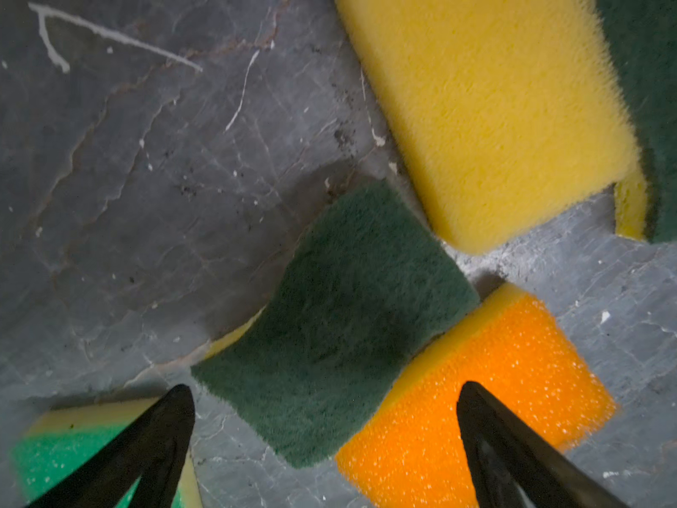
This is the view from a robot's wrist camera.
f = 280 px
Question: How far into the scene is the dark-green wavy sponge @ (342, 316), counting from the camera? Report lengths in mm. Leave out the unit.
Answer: 116

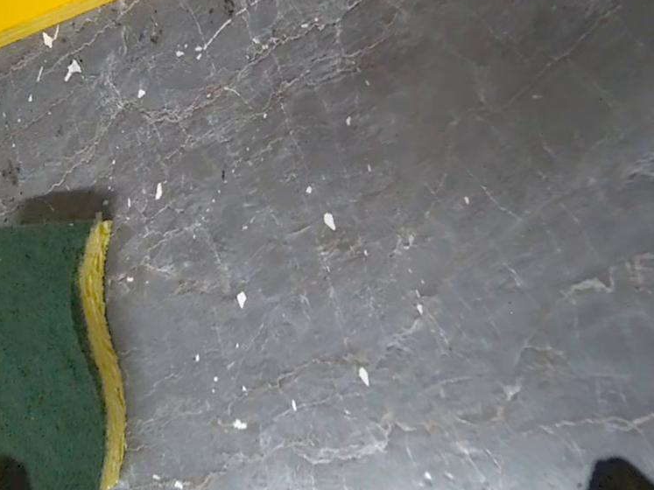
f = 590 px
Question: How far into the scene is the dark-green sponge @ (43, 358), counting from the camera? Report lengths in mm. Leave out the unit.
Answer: 264

